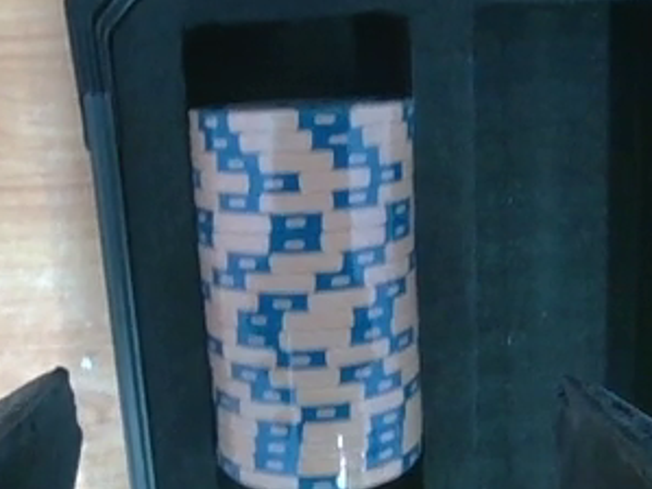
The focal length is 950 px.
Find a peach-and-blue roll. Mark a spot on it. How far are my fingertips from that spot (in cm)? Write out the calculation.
Where the fingertips would meet: pixel (315, 395), depth ≈ 14.9 cm
Peach-and-blue roll: pixel (304, 300), depth ≈ 15.8 cm
Ahead = object depth - fingertip depth = 15.8 - 14.9 = 0.9 cm
Right of the fingertips ≈ -0.2 cm
Down from the fingertips ≈ -1.5 cm
Total distance = √(ahead² + right² + down²) = √(0.9² + (-0.2)² + (-1.5)²) = 1.8 cm
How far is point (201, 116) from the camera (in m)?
0.159
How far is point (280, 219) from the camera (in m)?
0.155
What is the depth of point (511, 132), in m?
0.192
